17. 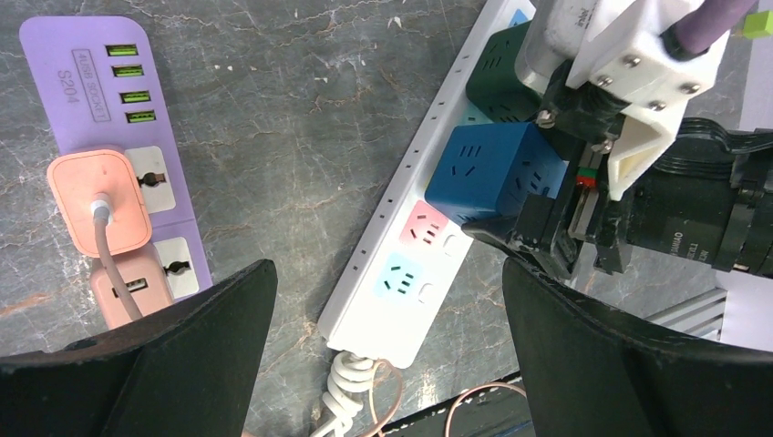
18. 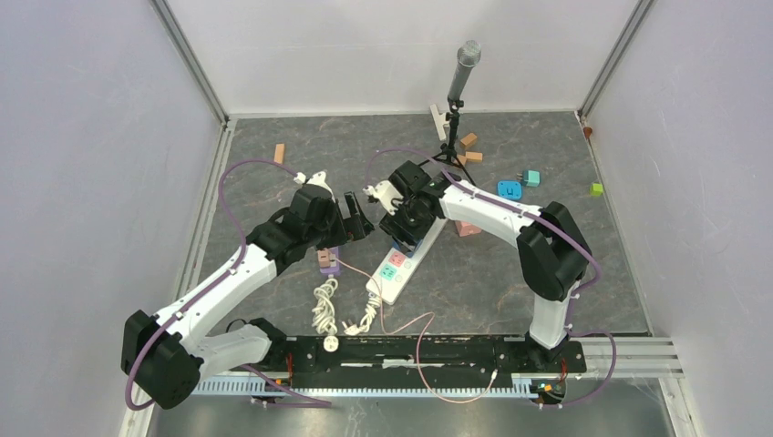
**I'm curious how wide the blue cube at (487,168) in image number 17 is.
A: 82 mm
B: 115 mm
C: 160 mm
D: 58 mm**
A

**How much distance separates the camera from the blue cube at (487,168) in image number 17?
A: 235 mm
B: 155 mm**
A

